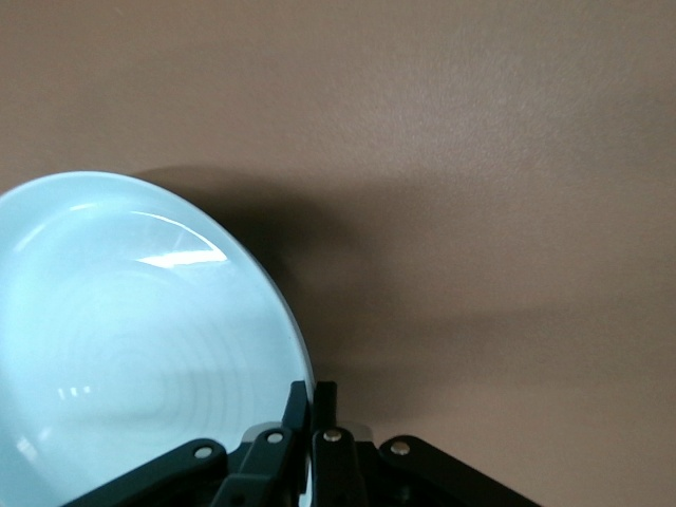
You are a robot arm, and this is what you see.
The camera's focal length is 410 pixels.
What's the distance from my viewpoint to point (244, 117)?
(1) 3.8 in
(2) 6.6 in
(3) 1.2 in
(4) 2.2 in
(2)
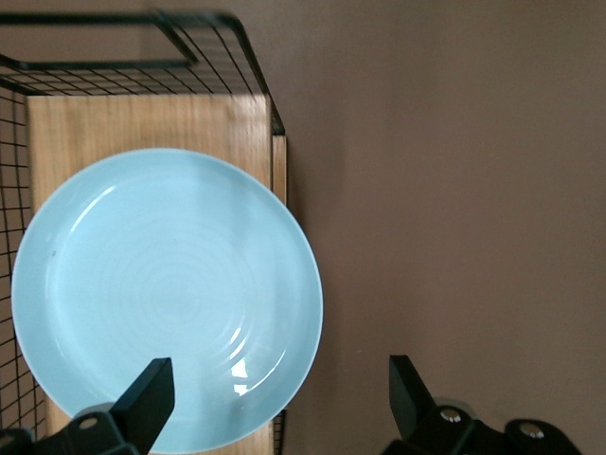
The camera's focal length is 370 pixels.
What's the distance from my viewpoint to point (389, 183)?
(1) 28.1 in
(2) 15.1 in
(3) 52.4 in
(2)
